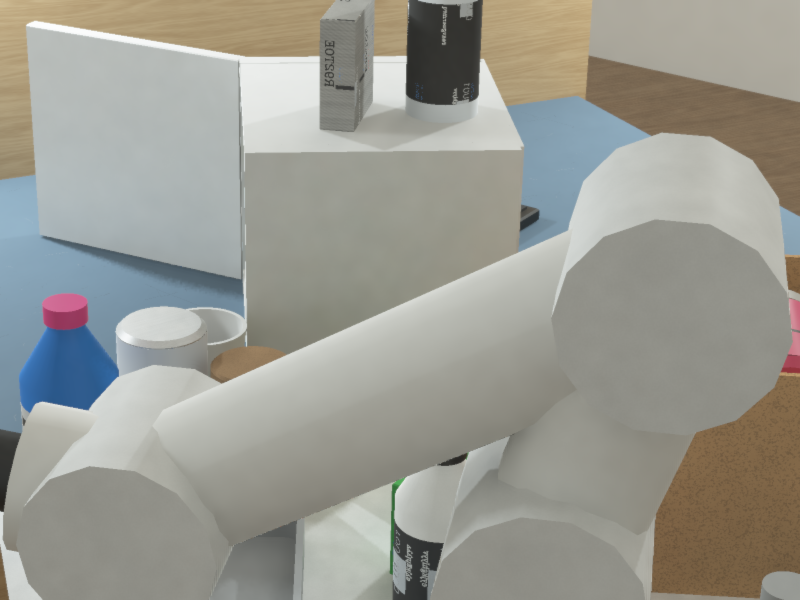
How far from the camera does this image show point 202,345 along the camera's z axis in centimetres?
130.1

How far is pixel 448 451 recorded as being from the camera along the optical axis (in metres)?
0.909

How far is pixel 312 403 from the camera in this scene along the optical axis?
35.95 inches

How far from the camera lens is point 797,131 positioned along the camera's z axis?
453.2 cm

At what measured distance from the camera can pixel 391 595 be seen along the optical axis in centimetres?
121.2

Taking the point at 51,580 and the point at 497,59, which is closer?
the point at 51,580

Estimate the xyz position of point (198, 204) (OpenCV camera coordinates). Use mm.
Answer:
(-187, -88, 1661)

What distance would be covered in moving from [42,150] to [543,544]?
0.970m

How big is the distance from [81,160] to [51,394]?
0.544 meters

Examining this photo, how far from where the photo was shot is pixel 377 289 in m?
1.427

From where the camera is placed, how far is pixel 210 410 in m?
0.949

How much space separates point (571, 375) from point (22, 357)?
792 millimetres

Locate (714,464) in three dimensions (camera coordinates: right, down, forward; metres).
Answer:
(0.206, 0.108, 1.178)

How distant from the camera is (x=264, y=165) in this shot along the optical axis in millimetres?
1374

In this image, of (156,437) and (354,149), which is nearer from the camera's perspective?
(156,437)

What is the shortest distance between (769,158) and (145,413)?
354.3 cm

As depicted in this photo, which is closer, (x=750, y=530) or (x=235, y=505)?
(x=235, y=505)
